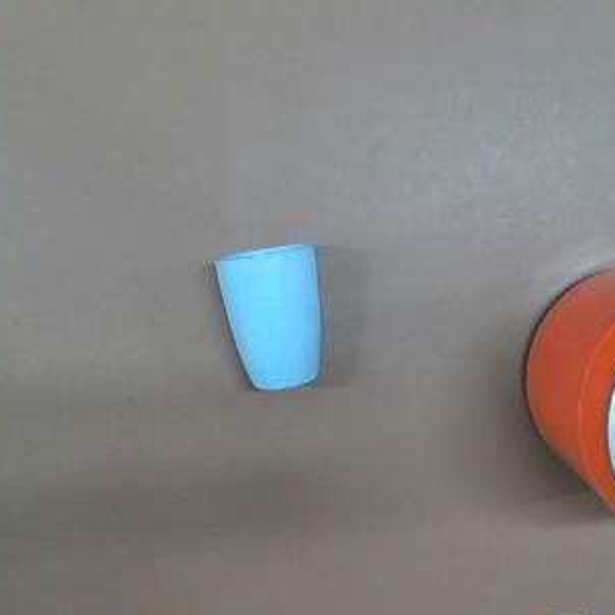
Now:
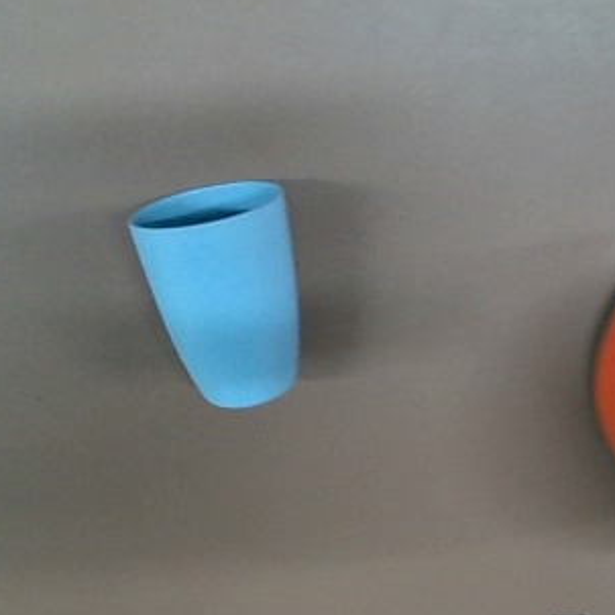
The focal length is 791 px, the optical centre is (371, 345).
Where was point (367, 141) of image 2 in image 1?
[368, 220]
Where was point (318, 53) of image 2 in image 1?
[339, 165]
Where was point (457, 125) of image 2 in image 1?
[426, 210]
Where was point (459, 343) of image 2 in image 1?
[430, 359]
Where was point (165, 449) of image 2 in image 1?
[219, 437]
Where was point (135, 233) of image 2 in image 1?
[217, 265]
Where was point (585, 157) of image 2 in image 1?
[509, 232]
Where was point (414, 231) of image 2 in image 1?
[399, 279]
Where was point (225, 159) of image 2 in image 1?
[276, 230]
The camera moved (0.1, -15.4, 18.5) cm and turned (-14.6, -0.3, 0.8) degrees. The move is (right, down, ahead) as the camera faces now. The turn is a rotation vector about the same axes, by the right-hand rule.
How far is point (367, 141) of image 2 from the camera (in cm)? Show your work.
Match in image 1: (368, 220)
Lens distortion: small
Without the rotation = (368, 220) rotated by (14.6, 0.3, -0.8) degrees = (369, 0)
Shift in y = 0 - 141 = -141 px
Pixels from centre = 0 - 345 = -345 px
Depth = (focal length * move down - pixels from centre * move ahead) / shift = (791 * (-15.4) - (-345) * 18.5) / (-141) = (-12181.4 - (-6382.5)) / (-141) = -5798.9 / (-141) = 41.1 cm
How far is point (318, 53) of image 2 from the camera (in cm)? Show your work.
Match in image 1: (339, 165)
Lens distortion: small
Without the rotation = (339, 165) rotated by (14.6, 0.3, -0.8) degrees = (336, -65)
Shift in y = -65 - 53 = -118 px
Pixels from centre = -65 - 345 = -410 px
Depth = (focal length * move down - pixels from centre * move ahead) / shift = (791 * (-15.4) - (-410) * 18.5) / (-118) = (-12181.4 - (-7585)) / (-118) = -4596.4 / (-118) = 39.0 cm
